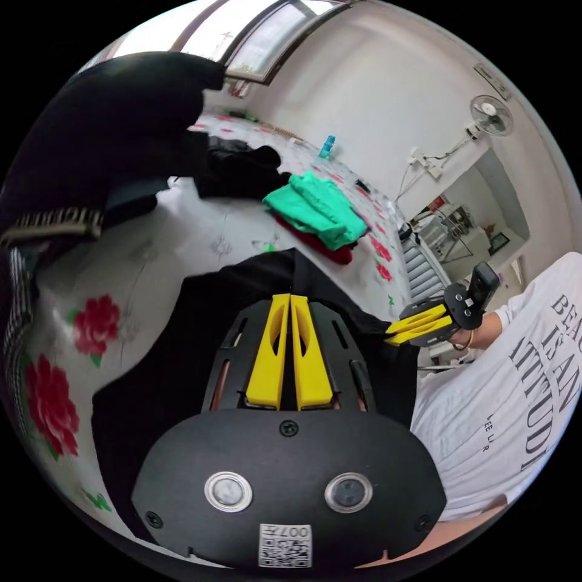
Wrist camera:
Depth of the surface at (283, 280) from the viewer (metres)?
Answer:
0.197m from the camera.
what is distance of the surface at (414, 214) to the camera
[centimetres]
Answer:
Somewhere near 101.3cm.
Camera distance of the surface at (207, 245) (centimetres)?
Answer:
Approximately 19.1cm.
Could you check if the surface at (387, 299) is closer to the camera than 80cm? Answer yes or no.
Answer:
Yes
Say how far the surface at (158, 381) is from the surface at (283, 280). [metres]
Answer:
0.161m
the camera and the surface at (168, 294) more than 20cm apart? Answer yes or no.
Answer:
No
